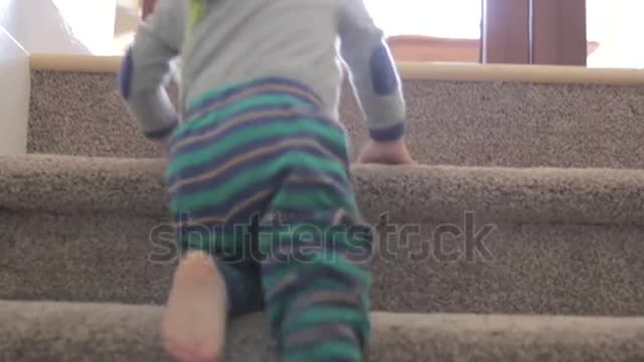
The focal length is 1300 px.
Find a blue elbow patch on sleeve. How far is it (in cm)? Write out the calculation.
Location: (383, 71)
Edge pixels: (380, 43), (386, 95)
Size in the image = √((386 − 380)² + (95 − 43)²) = 52 px
Actual size ≈ 6.0 cm
Depth = focal length × actual size / size in the image = 1300 × 6.0 / 52 = 150.0 cm
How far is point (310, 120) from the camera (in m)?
1.370
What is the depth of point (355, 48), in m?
1.499
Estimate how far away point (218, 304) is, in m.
1.325
